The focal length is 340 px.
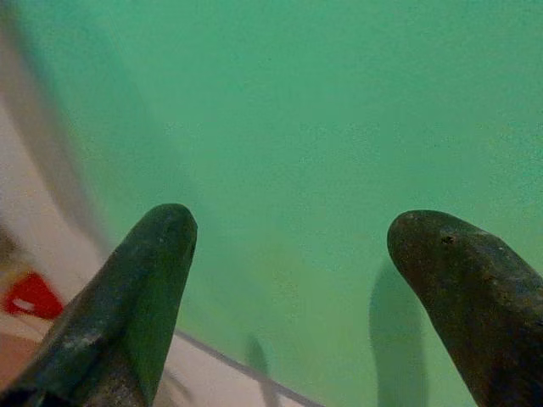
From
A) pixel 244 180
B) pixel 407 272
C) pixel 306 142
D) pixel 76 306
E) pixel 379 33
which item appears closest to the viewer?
pixel 76 306

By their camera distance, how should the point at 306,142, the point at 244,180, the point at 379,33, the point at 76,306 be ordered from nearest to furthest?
the point at 76,306 < the point at 379,33 < the point at 306,142 < the point at 244,180

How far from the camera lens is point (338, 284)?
17.2cm

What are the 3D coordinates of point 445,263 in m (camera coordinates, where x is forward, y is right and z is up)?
(0.078, 0.041, -0.015)

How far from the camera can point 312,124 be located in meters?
0.144

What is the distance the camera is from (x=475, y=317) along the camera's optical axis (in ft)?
0.225

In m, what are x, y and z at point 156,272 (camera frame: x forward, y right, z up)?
(0.071, -0.024, -0.015)

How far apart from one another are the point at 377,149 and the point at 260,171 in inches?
2.37

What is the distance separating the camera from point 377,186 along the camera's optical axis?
140 millimetres

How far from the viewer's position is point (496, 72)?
100mm

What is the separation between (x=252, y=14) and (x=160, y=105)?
0.245 ft

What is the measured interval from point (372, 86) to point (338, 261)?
0.277 feet

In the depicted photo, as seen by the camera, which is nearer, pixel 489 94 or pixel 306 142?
pixel 489 94

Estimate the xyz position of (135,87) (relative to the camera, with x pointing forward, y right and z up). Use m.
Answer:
(0.187, -0.073, 0.061)

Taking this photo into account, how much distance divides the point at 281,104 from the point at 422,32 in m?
0.061

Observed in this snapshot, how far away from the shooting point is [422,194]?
13.0 cm

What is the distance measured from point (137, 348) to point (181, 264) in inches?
1.08

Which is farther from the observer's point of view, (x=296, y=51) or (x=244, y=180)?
(x=244, y=180)

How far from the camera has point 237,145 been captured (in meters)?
0.170

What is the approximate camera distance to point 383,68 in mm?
118

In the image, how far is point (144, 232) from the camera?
8.1 centimetres

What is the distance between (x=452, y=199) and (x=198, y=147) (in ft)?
0.406

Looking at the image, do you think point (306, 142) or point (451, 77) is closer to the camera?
point (451, 77)
